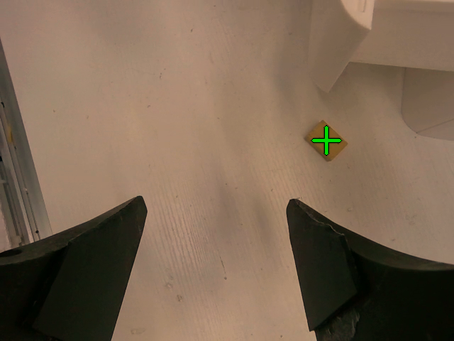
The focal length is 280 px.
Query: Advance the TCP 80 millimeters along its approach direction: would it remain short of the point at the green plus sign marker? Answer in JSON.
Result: {"estimate": true}
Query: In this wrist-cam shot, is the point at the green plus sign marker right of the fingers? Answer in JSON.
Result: {"estimate": true}
